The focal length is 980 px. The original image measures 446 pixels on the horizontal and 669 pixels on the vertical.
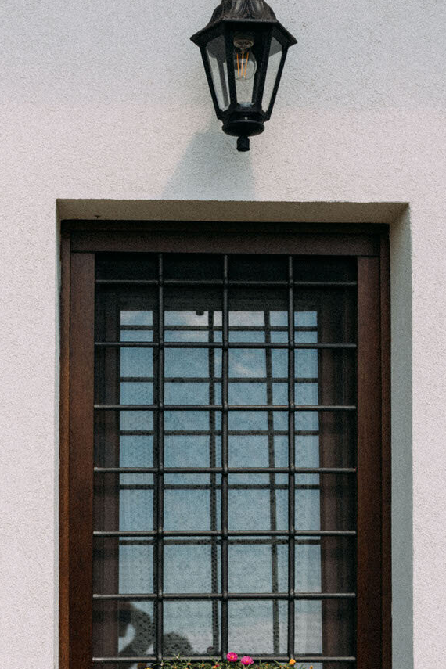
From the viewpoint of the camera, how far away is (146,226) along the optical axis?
352 cm

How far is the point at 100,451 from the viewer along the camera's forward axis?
11.4ft

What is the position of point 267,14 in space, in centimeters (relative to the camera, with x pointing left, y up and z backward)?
(-14, 98, -312)

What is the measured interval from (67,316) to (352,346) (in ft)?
3.36

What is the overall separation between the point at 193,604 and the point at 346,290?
1.26 metres

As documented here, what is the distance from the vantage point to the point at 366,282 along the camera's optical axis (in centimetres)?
356

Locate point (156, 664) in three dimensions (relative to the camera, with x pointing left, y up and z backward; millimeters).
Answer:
(235, -1154, -3326)

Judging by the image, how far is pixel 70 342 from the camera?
3.46 meters

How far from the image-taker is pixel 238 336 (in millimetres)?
3568

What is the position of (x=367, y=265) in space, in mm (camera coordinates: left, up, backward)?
(-522, 247, -3564)

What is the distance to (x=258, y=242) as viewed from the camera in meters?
3.54

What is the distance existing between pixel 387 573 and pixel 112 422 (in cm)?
112

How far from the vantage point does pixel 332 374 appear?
3.56 m

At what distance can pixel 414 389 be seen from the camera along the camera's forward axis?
3.29 meters

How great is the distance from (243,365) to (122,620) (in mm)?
1013

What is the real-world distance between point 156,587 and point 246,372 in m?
0.83

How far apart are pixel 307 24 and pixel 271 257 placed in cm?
79

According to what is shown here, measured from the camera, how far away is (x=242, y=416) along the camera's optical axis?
3.52 meters
